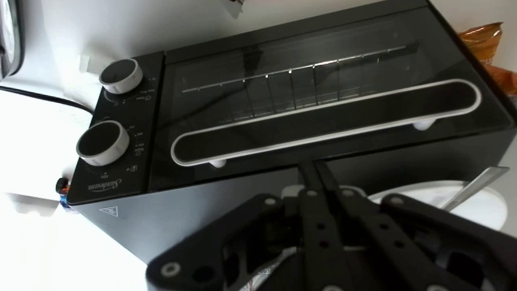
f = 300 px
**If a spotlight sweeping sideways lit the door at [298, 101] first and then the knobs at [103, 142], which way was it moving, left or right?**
Left.

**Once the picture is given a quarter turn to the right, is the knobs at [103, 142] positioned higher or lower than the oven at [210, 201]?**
Higher.

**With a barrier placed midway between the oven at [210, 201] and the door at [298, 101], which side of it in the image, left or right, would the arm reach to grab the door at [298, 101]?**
Right.

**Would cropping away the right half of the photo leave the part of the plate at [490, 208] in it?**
No.

